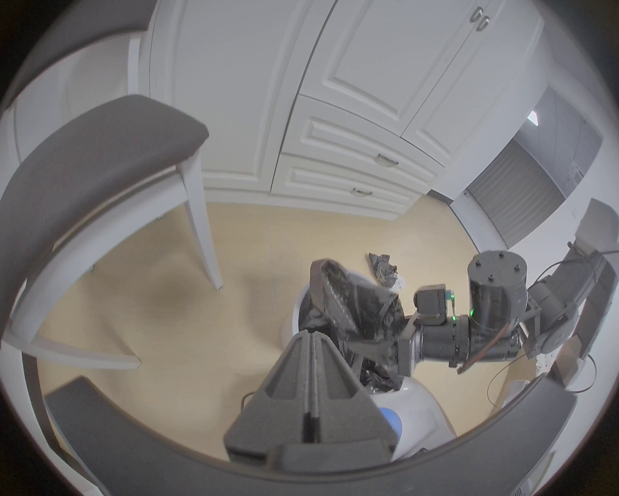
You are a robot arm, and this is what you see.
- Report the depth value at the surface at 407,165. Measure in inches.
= 23.8
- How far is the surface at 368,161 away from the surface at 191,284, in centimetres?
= 73.8
